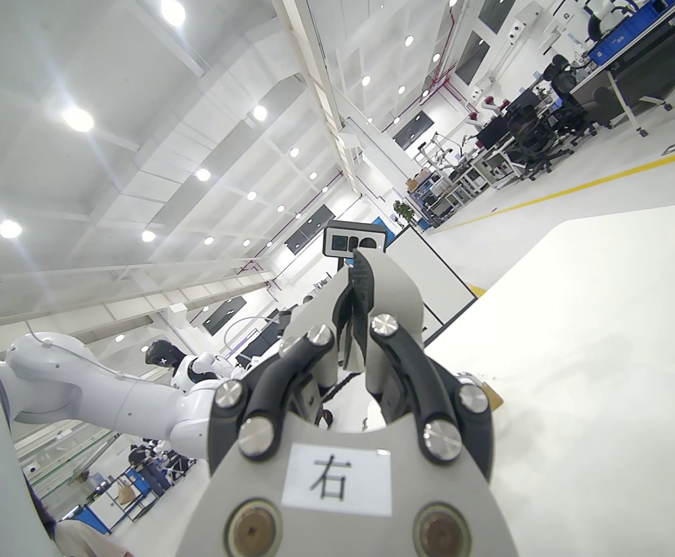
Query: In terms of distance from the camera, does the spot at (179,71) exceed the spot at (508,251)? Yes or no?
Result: yes
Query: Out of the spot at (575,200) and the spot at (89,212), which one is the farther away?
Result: the spot at (89,212)
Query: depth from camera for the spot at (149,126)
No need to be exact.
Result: 11 feet
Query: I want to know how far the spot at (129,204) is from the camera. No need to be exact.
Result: 12 feet
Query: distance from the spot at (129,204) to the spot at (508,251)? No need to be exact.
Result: 17 feet
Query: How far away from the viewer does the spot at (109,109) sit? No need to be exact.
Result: 10 feet
